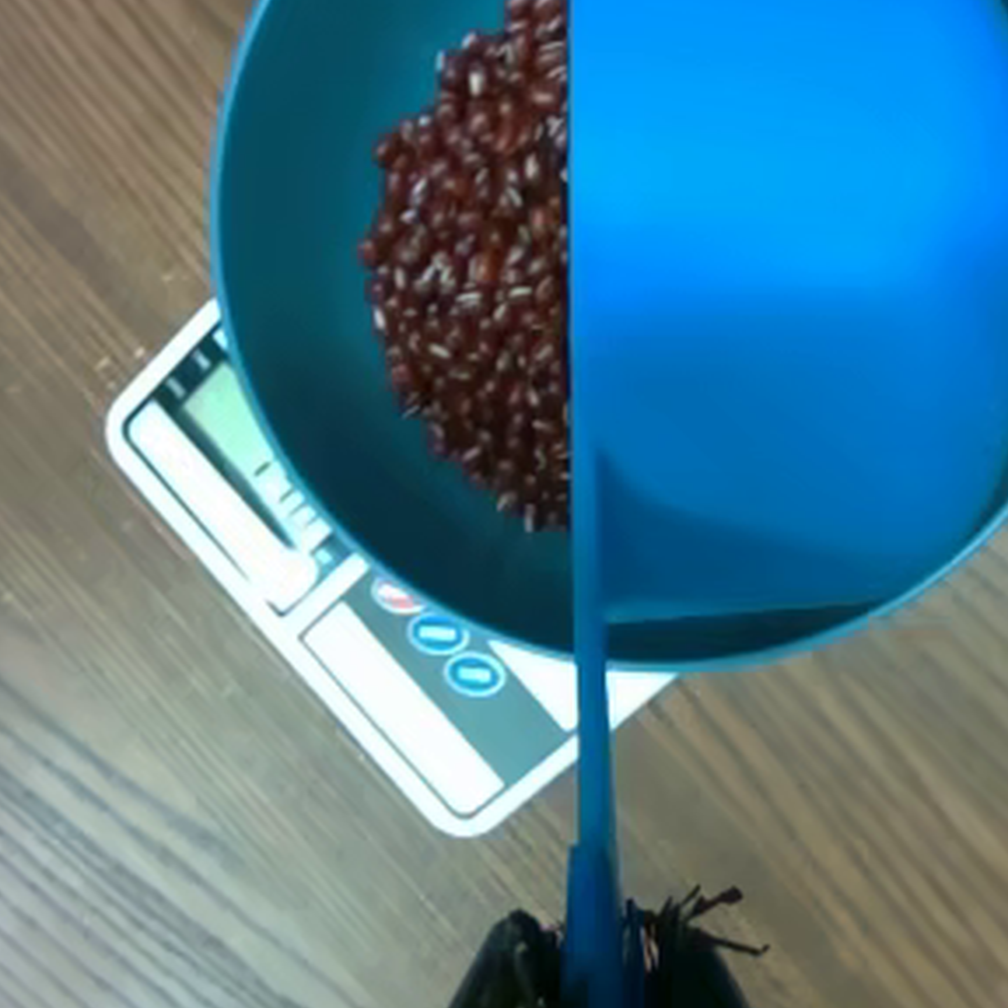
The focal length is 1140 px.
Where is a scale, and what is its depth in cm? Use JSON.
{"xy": [453, 701], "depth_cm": 30.0}
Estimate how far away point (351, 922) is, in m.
0.324
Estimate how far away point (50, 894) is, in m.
0.329
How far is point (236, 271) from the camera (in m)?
0.214
